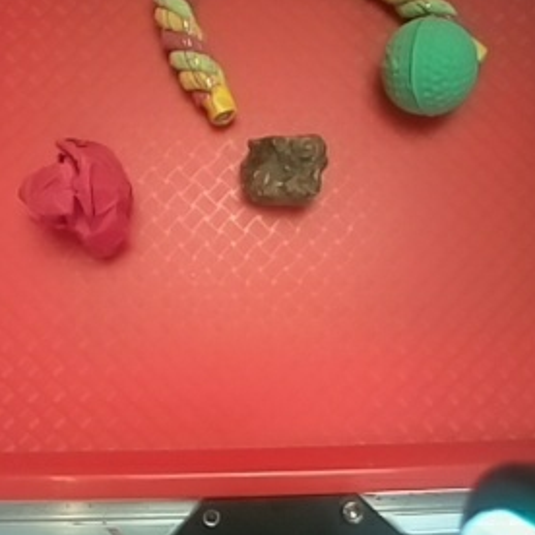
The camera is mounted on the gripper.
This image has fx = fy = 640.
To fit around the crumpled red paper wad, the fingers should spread 4.0 centimeters.
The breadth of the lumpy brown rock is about 3.6 centimeters.
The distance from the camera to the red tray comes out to 28.2 centimeters.
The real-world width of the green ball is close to 4.0 centimeters.
